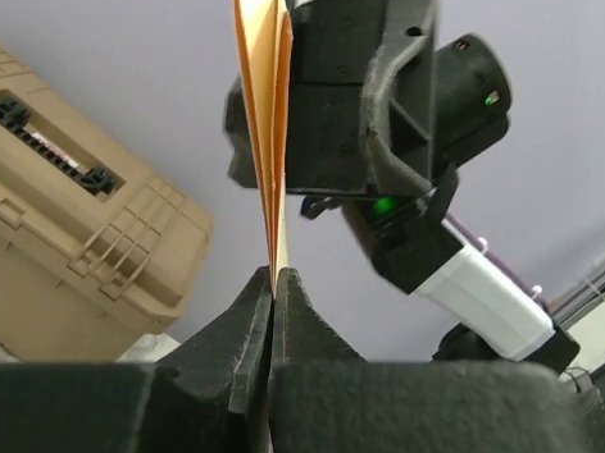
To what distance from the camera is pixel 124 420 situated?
33mm

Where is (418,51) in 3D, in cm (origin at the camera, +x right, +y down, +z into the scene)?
(4.9, -7.4, 21.1)

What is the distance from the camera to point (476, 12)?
648 mm

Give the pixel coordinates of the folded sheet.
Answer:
[268, 119]

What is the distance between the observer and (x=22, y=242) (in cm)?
49.7

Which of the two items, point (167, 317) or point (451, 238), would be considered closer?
point (451, 238)

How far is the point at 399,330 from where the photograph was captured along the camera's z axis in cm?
85.8

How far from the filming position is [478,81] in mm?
294

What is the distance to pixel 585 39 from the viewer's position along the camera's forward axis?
65.7 cm

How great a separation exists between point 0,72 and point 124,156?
0.171 metres

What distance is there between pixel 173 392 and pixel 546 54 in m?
0.752

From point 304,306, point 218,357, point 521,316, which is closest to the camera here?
point 218,357

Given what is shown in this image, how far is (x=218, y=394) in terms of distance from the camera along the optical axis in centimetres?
5.0

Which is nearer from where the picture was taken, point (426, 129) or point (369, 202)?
point (426, 129)

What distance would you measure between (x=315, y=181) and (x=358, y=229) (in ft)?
0.464

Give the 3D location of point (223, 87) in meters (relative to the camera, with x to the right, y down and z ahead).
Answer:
(-0.110, -0.195, 0.698)

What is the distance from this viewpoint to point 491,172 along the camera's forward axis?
73.7 centimetres

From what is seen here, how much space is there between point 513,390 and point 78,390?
2.8 cm
